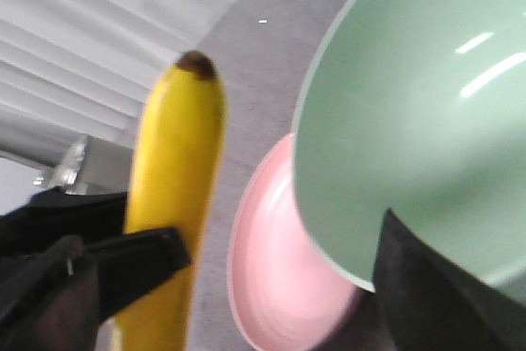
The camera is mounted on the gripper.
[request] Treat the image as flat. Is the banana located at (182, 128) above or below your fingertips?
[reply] Above
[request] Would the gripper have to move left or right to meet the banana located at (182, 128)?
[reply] Left
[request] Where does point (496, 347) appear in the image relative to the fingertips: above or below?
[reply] Below
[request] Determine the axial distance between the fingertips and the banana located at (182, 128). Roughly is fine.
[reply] Approx. 9 cm
